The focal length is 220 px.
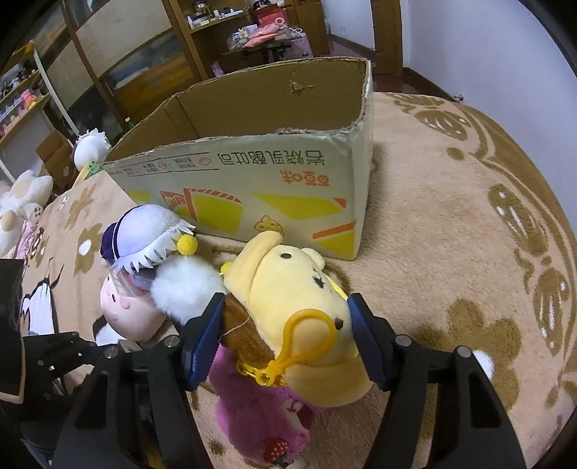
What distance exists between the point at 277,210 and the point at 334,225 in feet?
0.120

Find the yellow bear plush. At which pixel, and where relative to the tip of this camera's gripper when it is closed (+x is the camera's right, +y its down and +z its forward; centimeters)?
(289, 289), offset (-0.1, -1.3, -2.4)

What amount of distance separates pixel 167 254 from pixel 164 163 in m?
0.067

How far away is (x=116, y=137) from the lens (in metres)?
1.224

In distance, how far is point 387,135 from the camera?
0.775 feet

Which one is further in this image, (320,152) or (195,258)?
(195,258)

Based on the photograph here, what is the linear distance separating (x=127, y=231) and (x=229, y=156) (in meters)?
0.104

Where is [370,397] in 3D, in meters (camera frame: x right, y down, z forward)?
(0.055, 0.104, 0.113)

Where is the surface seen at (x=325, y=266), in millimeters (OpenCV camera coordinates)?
(29, 21, 169)

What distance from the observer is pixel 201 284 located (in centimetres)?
14.5

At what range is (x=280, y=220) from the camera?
148 mm

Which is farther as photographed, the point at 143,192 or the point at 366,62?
the point at 143,192

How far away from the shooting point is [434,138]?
220 mm

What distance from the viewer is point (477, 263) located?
137 millimetres

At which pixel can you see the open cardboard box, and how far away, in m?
[274,173], 0.109 m

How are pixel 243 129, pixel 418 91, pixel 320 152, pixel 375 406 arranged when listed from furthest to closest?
pixel 418 91, pixel 243 129, pixel 375 406, pixel 320 152

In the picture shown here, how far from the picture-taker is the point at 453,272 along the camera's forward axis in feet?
0.464

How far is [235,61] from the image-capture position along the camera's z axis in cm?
106.4

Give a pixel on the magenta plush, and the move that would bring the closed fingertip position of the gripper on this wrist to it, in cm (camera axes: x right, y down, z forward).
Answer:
[260, 408], offset (-1.6, 5.7, -3.2)

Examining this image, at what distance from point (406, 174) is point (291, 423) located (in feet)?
0.755

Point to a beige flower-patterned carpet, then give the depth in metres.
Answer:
(451, 235), 0.156 metres
